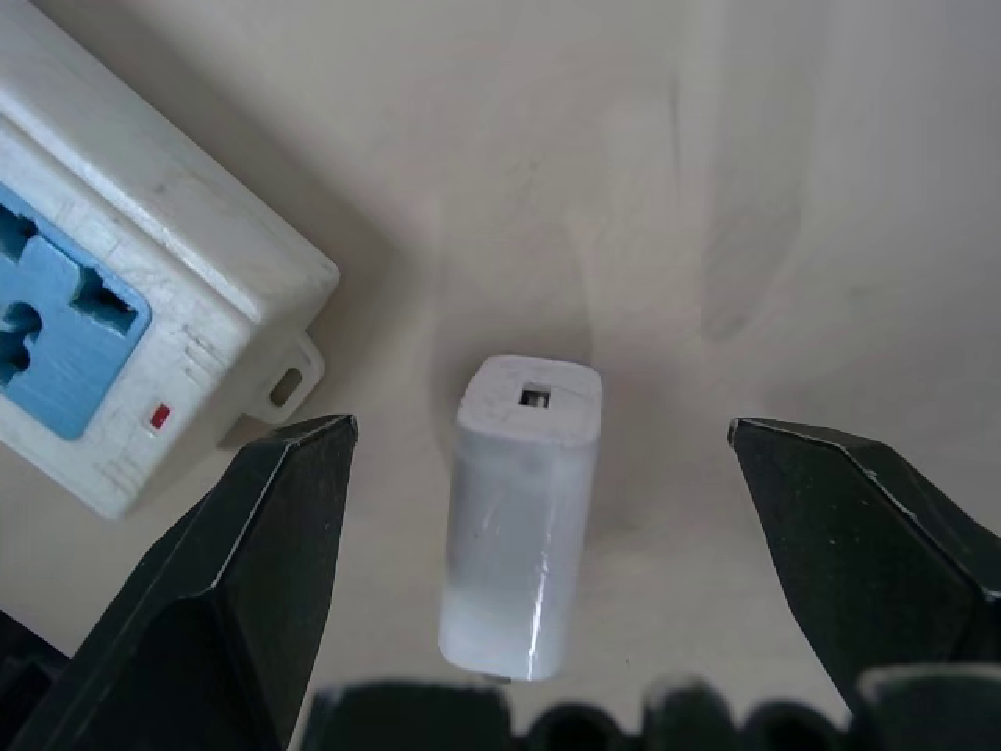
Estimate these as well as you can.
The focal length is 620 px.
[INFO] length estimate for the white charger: 5.3 centimeters
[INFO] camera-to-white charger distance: 9.3 centimeters
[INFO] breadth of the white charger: 2.1 centimeters
